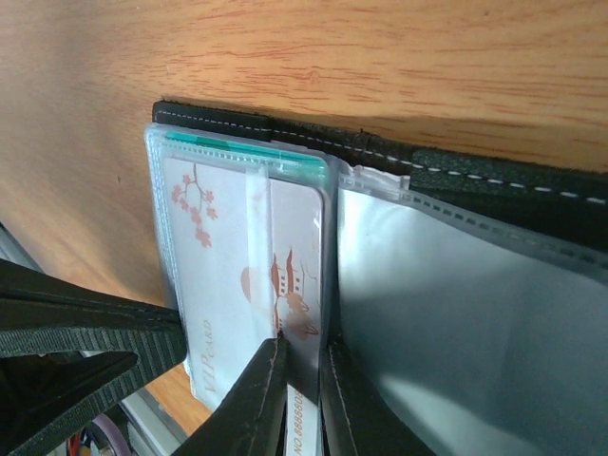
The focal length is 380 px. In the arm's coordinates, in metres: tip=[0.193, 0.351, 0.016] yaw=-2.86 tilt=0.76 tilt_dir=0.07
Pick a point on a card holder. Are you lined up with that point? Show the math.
Card holder: pixel (469, 313)
Going straight down, the gripper lands at: (303, 357)
Offset right in the image ≈ 0.037 m
Offset up in the image ≈ 0.026 m
Image right, in the arm's axes = (cos(yaw), sin(yaw)) = (cos(-2.86), sin(-2.86)) = (-0.961, -0.278)
Image up, in the arm's axes = (-sin(yaw), cos(yaw)) = (0.278, -0.961)
Move = offset right × image right + offset up × image up = 0.037 × (-0.961, -0.278) + 0.026 × (0.278, -0.961) = (-0.028, -0.035) m
Goal = tip + move = (0.193, 0.351) + (-0.028, -0.035) = (0.165, 0.316) m
Distance to move = √((-0.028)² + (-0.035)²) = 0.045 m
Lined up (within 0.02 m)? 0.045 ≥ 0.02, so no
